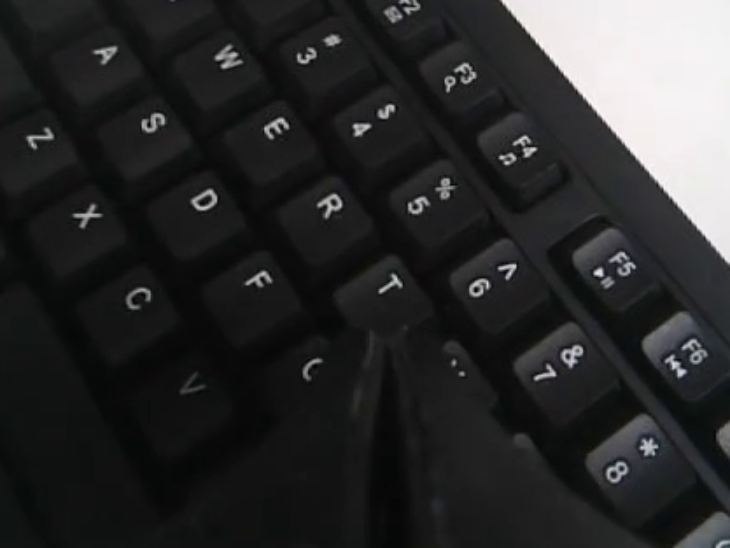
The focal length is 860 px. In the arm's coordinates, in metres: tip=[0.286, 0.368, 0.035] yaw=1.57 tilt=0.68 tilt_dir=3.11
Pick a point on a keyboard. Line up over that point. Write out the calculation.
Keyboard: at (196, 116)
Where the gripper would land: (375, 446)
Gap right in the picture ≈ -0.035 m
Gap up in the picture ≈ 0.061 m
Picture right, in the arm's axes = (cos(yaw), sin(yaw)) = (cos(1.57), sin(1.57)) = (0.001, 1.000)
Picture up, in the arm's axes = (-sin(yaw), cos(yaw)) = (-1.000, 0.001)
Move = gap right × picture right + gap up × picture up = -0.035 × (0.001, 1.000) + 0.061 × (-1.000, 0.001) = (-0.061, -0.035) m
New position = tip + move = (0.286, 0.368) + (-0.061, -0.035) = (0.225, 0.333) m
Length of the move = √((-0.061)² + (-0.035)²) = 0.070 m
Lined up before the move (within 0.02 m)? 0.070 ≥ 0.02, so no
